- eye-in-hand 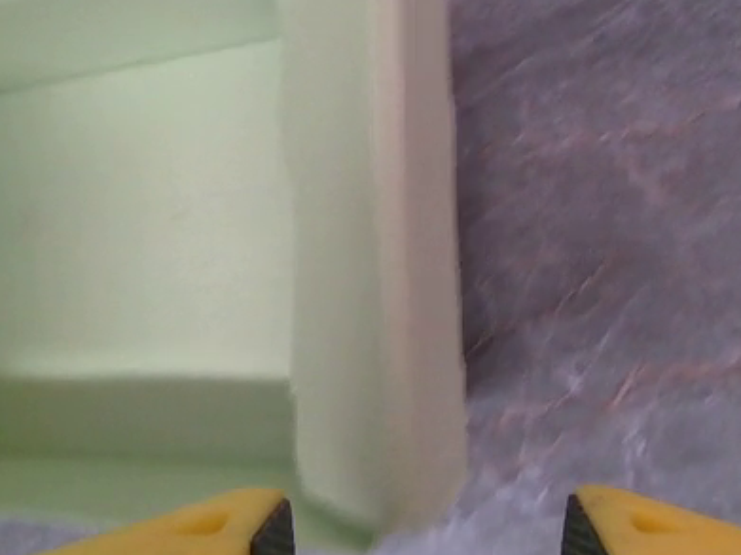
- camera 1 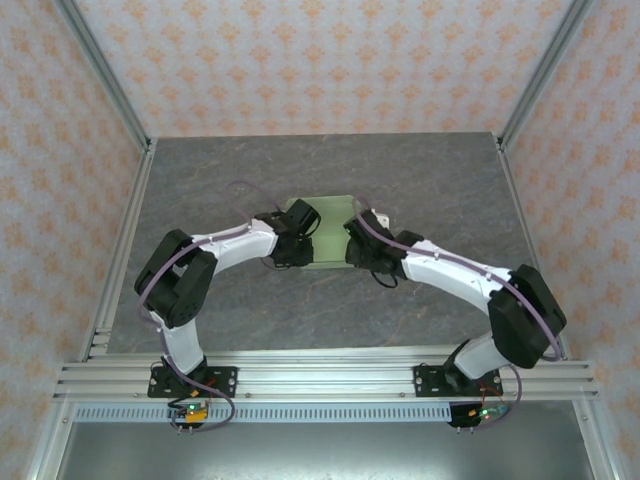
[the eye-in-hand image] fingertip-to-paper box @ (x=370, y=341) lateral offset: left by 1.0 centimetres
